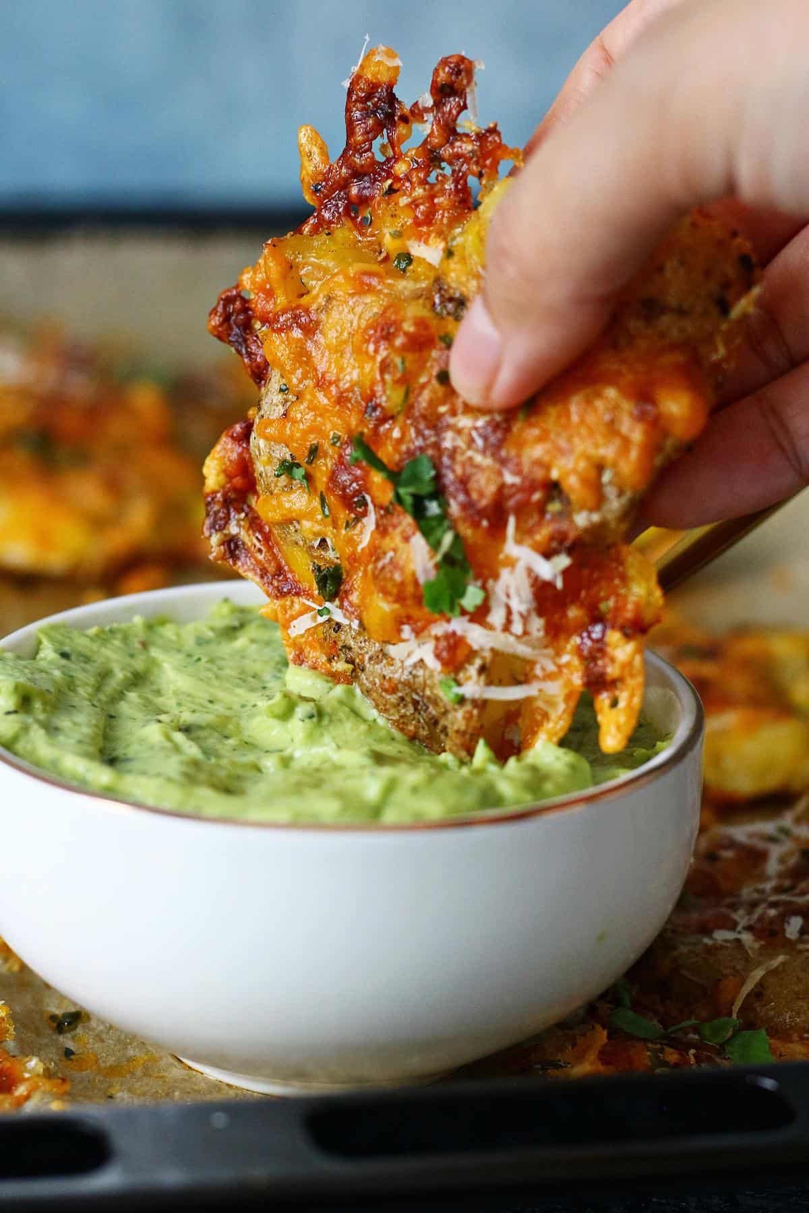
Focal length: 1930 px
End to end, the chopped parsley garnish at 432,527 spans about 2.7 cm.
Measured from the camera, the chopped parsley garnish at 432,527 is 25.2 cm away.
